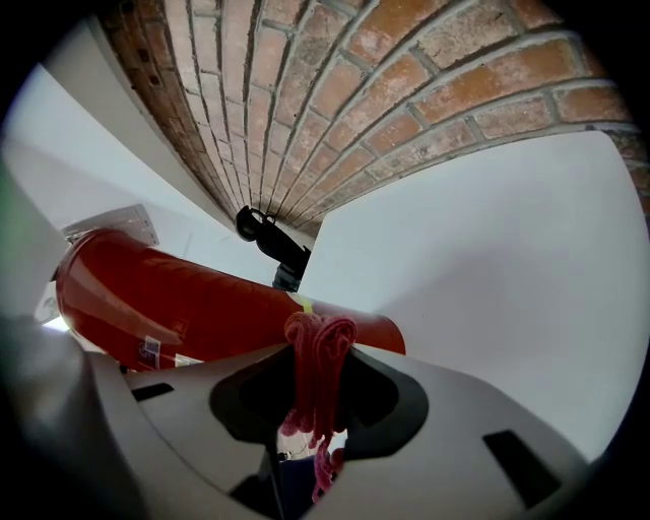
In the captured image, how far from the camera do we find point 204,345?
0.291 ft

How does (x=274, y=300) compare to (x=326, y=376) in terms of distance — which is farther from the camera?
(x=274, y=300)

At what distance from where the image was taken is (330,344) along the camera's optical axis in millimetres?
91

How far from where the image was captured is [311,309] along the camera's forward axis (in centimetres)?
15.3

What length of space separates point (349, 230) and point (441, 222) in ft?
0.87

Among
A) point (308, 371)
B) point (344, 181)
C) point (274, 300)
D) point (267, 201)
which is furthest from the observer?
point (267, 201)

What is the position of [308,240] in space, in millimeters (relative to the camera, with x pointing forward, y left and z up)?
(1314, 108, 248)

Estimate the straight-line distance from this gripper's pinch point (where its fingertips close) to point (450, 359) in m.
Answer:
0.17

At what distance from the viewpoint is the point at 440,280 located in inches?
6.86

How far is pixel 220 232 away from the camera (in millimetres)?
2218

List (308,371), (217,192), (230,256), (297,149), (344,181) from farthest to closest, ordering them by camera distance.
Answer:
1. (230,256)
2. (217,192)
3. (344,181)
4. (297,149)
5. (308,371)

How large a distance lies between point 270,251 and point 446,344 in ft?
2.50

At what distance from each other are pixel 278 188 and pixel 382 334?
63.1 cm

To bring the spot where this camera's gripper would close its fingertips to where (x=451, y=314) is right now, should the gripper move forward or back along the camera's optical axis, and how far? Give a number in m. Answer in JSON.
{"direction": "forward", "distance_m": 0.042}

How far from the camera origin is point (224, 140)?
1.102ft

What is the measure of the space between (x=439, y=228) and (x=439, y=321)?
13.5 cm

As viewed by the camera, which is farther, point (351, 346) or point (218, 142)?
point (218, 142)

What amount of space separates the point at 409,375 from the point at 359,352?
0.110ft

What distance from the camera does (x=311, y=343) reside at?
0.293 ft

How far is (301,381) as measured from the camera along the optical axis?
88 mm

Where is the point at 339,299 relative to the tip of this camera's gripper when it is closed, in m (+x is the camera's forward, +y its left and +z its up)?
(0.264, -0.054, -0.021)

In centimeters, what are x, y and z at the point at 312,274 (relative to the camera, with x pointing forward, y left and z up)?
(57.6, 3.2, -2.2)

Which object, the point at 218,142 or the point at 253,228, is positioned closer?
the point at 218,142

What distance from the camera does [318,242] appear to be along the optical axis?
63.8 cm

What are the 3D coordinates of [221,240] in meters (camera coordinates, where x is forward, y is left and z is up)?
(2.230, 1.604, 0.468)

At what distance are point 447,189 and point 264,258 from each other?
2.58 meters

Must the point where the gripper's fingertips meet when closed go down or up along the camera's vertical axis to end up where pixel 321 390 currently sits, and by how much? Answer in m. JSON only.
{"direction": "down", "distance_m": 0.029}
